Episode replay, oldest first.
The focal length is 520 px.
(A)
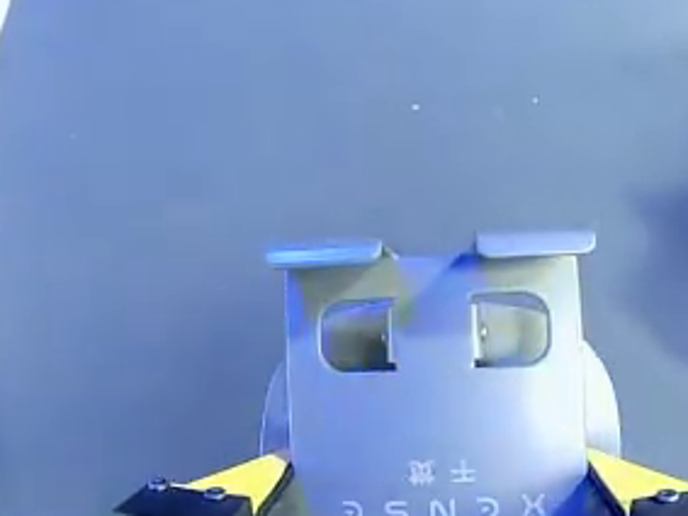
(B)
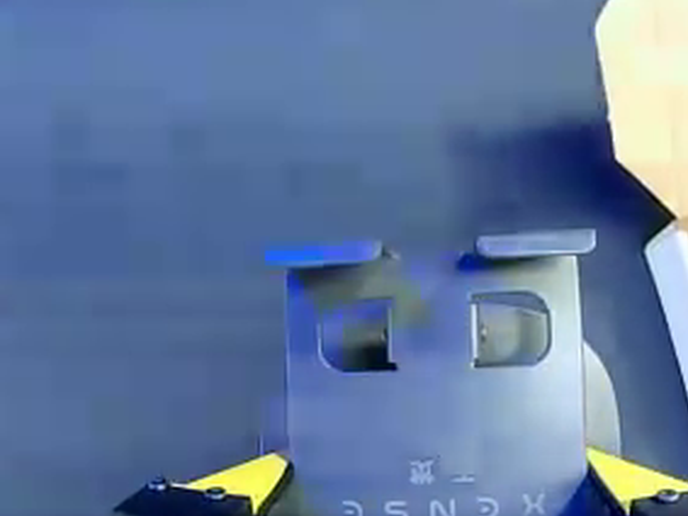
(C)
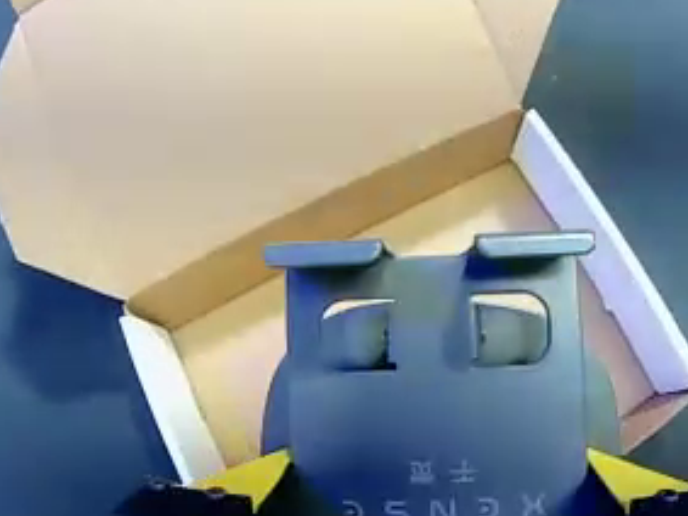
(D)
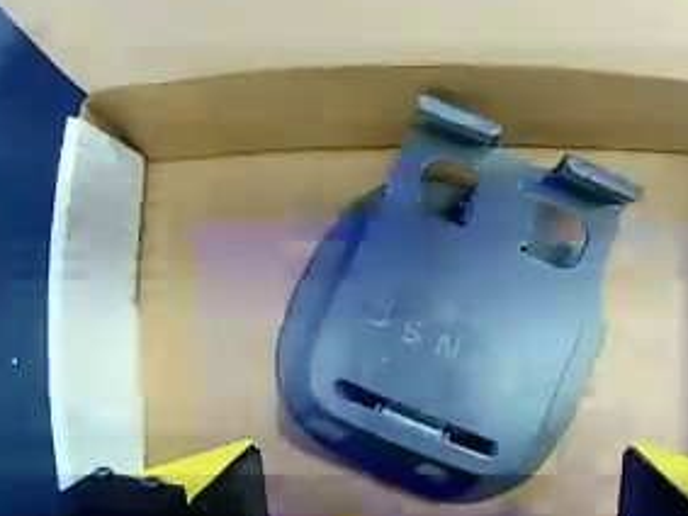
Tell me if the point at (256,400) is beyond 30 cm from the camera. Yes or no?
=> no
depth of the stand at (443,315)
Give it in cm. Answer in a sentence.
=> From where the picture was taken, the stand at (443,315) is about 11.1 cm away.
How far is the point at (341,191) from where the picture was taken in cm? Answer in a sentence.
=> The range from the camera to the point at (341,191) is 14.0 cm.
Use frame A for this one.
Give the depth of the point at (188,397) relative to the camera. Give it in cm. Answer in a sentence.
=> The range from the camera to the point at (188,397) is 24.0 cm.
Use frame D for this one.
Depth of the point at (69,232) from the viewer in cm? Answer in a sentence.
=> Looking through the camera, the point at (69,232) is about 11.6 cm away.
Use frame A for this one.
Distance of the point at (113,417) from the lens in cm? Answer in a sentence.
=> The distance between the lens and the point at (113,417) is 24.4 cm.
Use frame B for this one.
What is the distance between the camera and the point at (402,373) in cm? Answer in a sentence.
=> From the look of it, the point at (402,373) is 8.6 cm from the camera.
